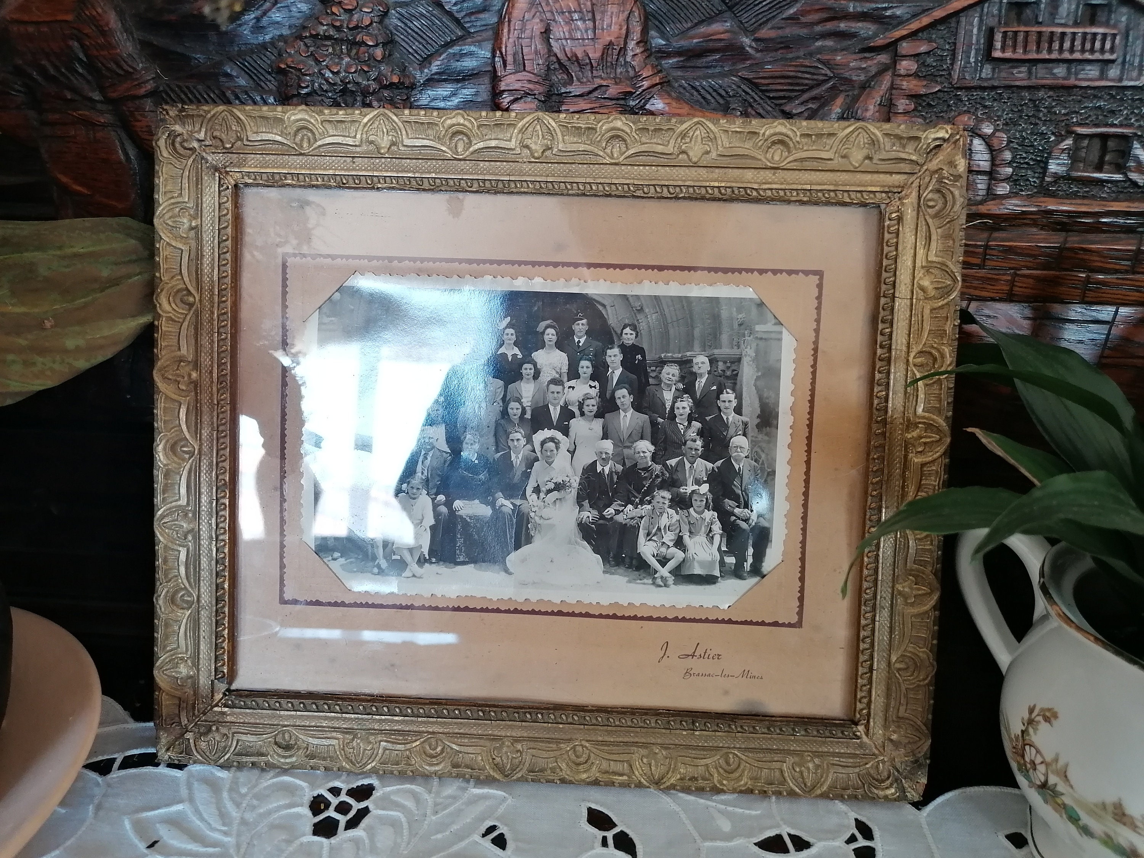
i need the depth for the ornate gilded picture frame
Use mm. about 383 mm
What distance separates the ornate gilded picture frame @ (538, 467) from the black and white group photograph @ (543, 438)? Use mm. about 11 mm
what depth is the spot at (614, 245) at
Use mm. about 374 mm
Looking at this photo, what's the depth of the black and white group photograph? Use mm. about 382 mm
